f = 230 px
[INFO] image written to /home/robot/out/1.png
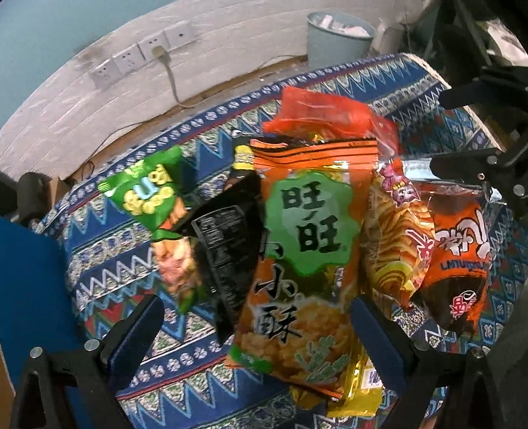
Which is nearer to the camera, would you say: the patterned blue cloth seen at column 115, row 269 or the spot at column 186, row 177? The patterned blue cloth seen at column 115, row 269
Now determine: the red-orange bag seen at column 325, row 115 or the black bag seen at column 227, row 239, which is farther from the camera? The red-orange bag
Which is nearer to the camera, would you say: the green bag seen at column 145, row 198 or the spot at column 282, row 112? The green bag seen at column 145, row 198
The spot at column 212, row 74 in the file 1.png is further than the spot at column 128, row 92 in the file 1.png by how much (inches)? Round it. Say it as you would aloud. Five inches
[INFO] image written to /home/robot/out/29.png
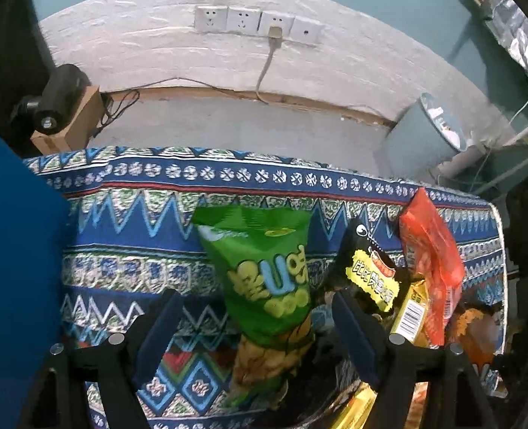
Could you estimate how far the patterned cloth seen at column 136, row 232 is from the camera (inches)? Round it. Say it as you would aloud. Six inches
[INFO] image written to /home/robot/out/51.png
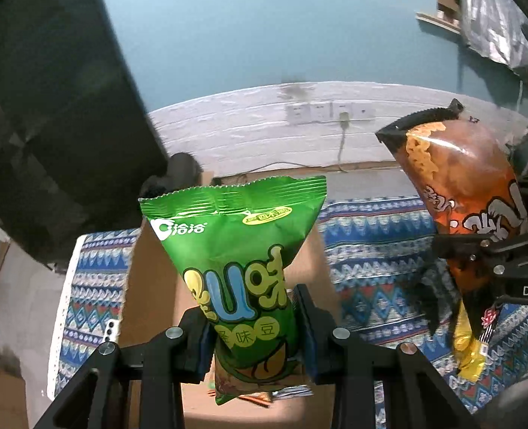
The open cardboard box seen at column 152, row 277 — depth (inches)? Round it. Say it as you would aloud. Eleven inches
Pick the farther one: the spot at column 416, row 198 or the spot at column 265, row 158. The spot at column 265, row 158
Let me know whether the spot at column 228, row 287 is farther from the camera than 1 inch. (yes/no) Yes
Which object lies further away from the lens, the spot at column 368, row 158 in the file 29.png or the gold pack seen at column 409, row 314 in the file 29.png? The spot at column 368, row 158 in the file 29.png
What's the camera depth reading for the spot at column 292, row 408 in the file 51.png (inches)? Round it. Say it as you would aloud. Eight inches
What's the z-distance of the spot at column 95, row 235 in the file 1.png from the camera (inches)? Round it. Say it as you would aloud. Eight inches
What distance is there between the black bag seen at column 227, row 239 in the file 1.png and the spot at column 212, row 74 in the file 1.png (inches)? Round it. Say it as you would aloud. Thirty-one inches
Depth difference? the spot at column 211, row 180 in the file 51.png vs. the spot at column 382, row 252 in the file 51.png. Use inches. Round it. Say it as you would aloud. Twenty-three inches
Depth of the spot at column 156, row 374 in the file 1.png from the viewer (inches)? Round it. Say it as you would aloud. Six inches
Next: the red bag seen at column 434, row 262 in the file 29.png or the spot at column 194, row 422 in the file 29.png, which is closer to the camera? The spot at column 194, row 422 in the file 29.png
